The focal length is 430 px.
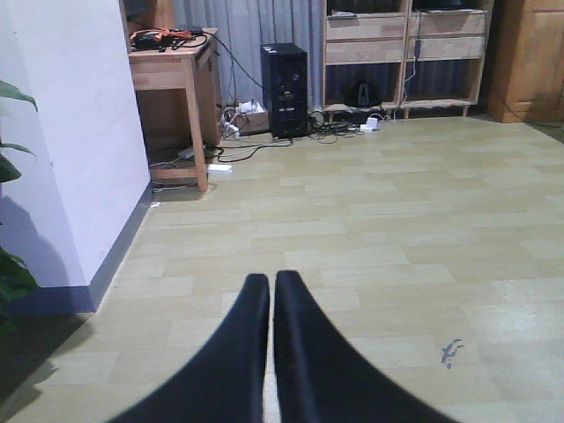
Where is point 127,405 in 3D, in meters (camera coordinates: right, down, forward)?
(-0.375, 0.549, 1.136)

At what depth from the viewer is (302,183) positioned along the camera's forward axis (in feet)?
7.911

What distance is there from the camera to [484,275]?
161.0cm

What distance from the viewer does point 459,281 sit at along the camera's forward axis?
5.191 ft

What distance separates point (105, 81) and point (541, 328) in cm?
176.1

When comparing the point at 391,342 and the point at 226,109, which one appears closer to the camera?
the point at 391,342

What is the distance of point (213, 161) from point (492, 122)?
208.4 centimetres

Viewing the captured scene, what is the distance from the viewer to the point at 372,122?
3192 mm

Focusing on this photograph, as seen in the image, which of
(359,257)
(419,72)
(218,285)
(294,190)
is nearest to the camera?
(218,285)

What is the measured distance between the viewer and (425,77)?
3.650m

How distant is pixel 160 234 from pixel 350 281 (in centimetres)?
88.2

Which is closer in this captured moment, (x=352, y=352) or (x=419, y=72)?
(x=352, y=352)

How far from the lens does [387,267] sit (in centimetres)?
167.3

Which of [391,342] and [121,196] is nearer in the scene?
[391,342]

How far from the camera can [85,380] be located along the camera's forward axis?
4.111 ft

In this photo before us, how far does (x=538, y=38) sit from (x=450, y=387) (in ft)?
9.042

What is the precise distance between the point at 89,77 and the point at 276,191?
1.092 meters

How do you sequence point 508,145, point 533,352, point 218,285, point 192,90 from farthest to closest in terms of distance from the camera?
point 508,145, point 192,90, point 218,285, point 533,352

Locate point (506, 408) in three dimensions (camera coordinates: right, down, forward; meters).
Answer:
(0.593, 0.545, 1.112)

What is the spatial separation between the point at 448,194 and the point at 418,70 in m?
1.753

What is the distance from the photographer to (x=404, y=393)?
0.081m

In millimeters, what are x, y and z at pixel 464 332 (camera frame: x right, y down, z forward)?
(593, 429, 1354)

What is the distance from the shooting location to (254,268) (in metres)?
1.670
